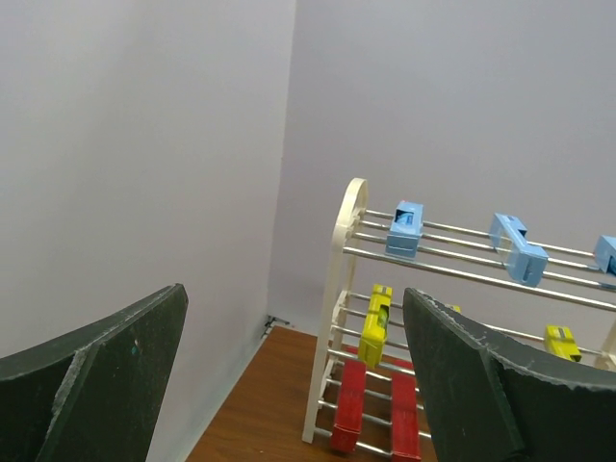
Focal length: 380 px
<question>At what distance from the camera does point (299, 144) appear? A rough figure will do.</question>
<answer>78 cm</answer>
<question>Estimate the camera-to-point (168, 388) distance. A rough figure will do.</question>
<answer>53 cm</answer>
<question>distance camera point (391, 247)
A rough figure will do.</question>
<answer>47 cm</answer>
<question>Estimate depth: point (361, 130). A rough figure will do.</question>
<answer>74 cm</answer>
